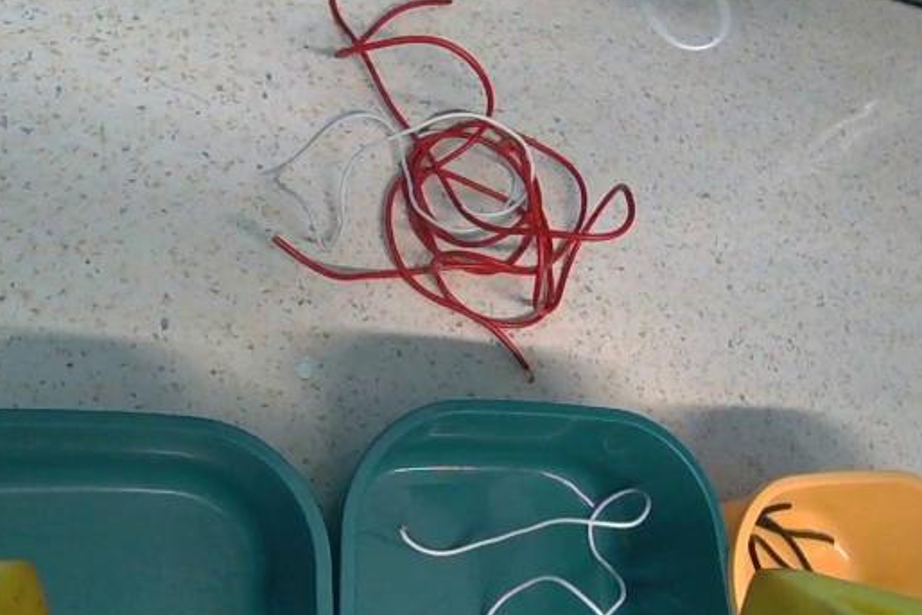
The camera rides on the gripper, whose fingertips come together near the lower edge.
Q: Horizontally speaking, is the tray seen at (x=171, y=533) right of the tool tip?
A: Nope
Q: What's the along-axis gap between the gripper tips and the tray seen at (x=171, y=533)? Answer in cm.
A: Approx. 14.1 cm
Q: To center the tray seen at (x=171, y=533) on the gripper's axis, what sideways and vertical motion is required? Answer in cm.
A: Left: 8.6 cm, down: 11.5 cm
